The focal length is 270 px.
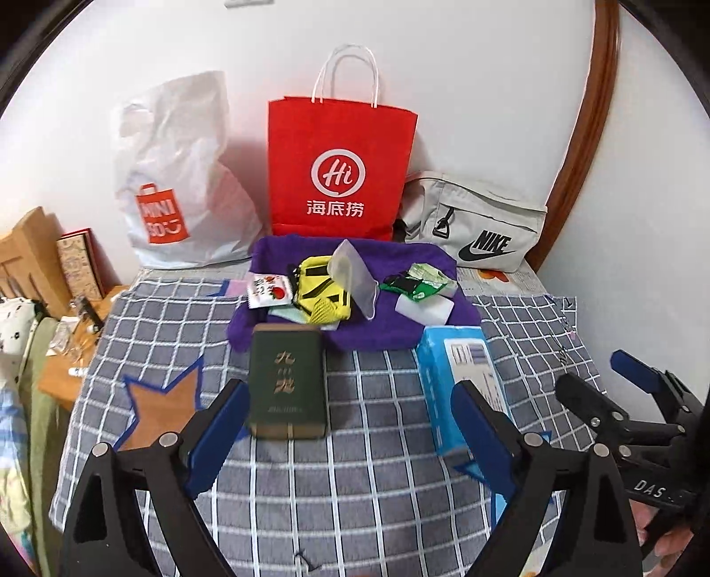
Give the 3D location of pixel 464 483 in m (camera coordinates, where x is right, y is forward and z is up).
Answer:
(0.135, 0.254, -0.206)

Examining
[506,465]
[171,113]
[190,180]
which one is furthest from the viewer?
[190,180]

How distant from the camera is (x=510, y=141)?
46.8cm

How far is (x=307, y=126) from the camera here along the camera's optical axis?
338 mm

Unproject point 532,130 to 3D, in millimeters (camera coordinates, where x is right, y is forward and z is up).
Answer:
(435, 440, 427)

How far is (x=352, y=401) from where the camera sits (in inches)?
12.58

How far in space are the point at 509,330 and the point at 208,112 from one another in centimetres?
58.9

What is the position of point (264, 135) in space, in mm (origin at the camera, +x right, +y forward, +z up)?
(-165, 428, 331)

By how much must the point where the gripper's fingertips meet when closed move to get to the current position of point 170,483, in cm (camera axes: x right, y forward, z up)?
(-4.7, -8.1, -1.1)

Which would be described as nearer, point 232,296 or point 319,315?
point 319,315

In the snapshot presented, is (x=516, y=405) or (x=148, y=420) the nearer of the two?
(x=148, y=420)

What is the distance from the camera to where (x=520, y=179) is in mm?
542

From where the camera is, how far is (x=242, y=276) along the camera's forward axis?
0.436 meters

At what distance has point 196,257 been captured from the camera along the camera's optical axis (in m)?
0.400

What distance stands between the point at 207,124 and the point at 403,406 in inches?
17.64

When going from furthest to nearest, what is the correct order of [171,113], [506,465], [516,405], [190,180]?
[516,405] > [190,180] > [171,113] > [506,465]

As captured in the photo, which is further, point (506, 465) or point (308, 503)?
point (308, 503)

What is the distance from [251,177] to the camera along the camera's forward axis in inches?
19.18

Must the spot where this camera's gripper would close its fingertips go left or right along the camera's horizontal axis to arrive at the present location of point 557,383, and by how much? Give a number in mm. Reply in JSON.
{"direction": "right", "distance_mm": 123}

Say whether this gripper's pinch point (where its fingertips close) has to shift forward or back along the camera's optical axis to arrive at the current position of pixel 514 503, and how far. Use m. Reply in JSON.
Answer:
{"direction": "back", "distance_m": 0.085}

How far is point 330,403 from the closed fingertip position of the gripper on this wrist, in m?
0.201

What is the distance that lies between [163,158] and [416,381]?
0.457 meters

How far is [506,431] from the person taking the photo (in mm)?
73

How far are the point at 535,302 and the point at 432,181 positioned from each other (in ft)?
1.128

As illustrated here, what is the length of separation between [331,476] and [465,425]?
0.217 m

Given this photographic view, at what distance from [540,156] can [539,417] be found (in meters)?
0.613

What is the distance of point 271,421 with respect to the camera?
0.230 m
